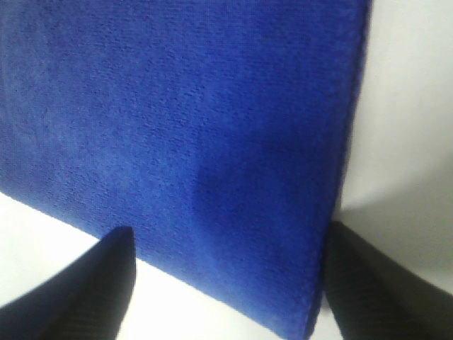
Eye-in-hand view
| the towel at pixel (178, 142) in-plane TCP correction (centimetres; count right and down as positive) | (-1.8, -3.1) |
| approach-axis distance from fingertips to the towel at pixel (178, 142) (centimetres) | 2.3 |
